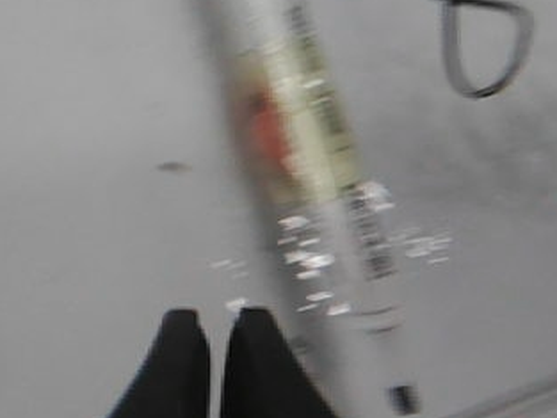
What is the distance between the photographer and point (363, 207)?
0.676ft

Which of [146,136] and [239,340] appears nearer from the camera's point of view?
[239,340]

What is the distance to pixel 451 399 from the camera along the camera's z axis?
0.835ft

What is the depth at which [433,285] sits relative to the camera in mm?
260

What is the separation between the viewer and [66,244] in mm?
196

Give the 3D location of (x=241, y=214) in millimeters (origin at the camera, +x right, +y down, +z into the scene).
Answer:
(-10, 1, 225)

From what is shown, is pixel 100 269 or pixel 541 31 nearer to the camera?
pixel 100 269

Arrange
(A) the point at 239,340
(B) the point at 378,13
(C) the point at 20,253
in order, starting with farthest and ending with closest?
(B) the point at 378,13 → (C) the point at 20,253 → (A) the point at 239,340

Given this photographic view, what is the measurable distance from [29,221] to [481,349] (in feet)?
0.462

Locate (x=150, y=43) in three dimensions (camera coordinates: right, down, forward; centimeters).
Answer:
(-3.2, -4.1, 21.5)

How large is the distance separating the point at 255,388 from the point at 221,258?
0.417ft

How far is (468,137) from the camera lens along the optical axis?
281mm

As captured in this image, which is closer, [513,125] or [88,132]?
[88,132]

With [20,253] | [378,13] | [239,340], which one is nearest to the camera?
[239,340]

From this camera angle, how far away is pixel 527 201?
29.4cm

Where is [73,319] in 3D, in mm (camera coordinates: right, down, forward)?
(-45, 24, 194)

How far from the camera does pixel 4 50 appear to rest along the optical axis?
0.193m

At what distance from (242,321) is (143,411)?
2.6 centimetres

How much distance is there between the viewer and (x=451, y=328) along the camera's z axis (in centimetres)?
26.1

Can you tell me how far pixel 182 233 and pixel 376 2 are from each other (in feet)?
0.327

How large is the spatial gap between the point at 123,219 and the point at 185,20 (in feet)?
0.181

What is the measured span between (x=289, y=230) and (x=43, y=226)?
68 millimetres

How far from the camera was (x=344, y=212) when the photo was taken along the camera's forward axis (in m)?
0.204
